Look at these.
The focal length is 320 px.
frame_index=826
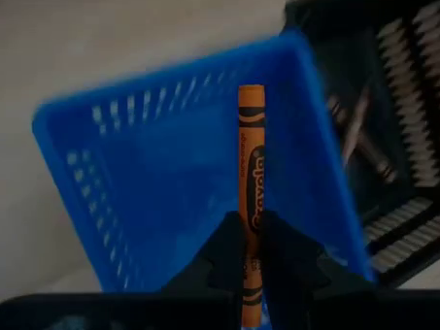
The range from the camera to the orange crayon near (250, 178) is ten centimetres.
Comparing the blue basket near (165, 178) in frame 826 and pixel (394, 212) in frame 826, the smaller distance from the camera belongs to the blue basket near (165, 178) in frame 826.
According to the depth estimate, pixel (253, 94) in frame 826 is nine centimetres from the camera.
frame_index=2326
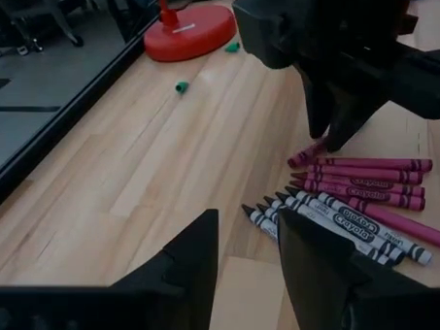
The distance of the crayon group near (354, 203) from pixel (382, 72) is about nine centimetres.
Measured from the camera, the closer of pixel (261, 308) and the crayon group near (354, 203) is pixel (261, 308).
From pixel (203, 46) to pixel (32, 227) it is thirty-two centimetres.
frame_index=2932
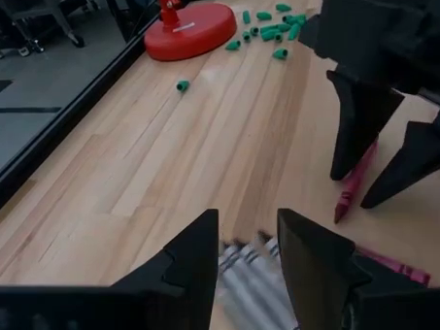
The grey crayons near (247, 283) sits twenty centimetres from the camera.
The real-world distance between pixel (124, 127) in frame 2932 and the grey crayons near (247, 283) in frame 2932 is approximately twenty-four centimetres.
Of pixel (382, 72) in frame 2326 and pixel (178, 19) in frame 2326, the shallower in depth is pixel (382, 72) in frame 2326.
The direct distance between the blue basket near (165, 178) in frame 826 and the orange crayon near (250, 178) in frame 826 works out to nine centimetres.
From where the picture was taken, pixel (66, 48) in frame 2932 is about three hundred thirty centimetres away.
